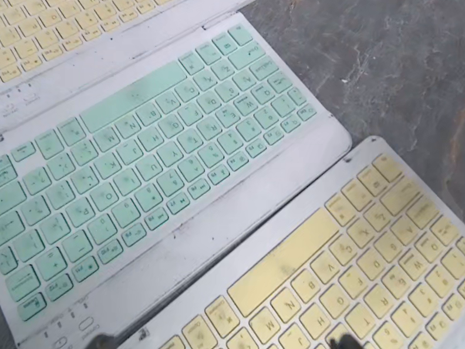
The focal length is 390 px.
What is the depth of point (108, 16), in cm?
32.5
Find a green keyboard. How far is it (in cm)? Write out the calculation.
Pixel: (78, 197)
Edge pixels: (103, 100), (171, 218)
Size in the image = √((171 - 103)² + (218 - 100)²) = 136 px
True size ≈ 9.7 cm
Distance from the camera = focal length · true size / size in the image = 390 · 9.7 / 136 = 27.8 cm
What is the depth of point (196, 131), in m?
0.287
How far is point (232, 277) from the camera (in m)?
0.244
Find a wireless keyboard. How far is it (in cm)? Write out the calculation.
Pixel: (125, 170)
Edge pixels: (77, 94), (198, 268)
Size in the image = √((198 - 77)² + (268 - 94)²) = 212 px
True size ≈ 14.6 cm
Distance from the camera = focal length · true size / size in the image = 390 · 14.6 / 212 = 26.9 cm
